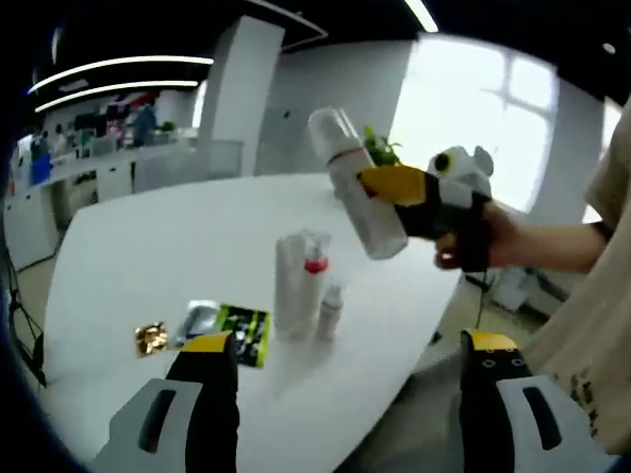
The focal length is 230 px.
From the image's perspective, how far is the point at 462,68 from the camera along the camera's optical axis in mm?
1482

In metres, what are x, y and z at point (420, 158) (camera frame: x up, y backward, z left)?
(0.831, -2.103, -1.095)

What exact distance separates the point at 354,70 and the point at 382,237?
2.98 metres

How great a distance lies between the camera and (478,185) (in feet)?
0.60

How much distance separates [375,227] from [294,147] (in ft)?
10.52

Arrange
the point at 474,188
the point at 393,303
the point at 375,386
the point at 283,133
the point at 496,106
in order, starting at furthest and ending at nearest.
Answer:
the point at 283,133 → the point at 496,106 → the point at 393,303 → the point at 375,386 → the point at 474,188

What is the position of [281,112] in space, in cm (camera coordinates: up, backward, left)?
(187.4, -303.3, 56.1)

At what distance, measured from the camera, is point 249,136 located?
2.61m

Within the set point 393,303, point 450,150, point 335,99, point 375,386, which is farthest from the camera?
point 335,99

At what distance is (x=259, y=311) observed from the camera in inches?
15.18

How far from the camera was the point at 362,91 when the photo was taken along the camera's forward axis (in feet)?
7.49

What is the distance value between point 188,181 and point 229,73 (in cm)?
170.1

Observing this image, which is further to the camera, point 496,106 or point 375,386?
point 496,106

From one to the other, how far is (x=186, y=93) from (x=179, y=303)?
600.1 centimetres

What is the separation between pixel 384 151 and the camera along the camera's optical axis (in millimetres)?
1016

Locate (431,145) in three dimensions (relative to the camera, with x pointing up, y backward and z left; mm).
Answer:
(962, -1982, -1178)

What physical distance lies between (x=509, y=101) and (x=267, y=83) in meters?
2.77

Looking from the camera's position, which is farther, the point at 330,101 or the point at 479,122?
the point at 330,101

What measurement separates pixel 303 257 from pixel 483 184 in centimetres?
24.0

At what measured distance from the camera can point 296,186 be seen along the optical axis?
3.970ft

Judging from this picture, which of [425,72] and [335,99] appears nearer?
[425,72]

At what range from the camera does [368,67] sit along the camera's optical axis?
213.3cm

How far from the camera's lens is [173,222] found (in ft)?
2.06
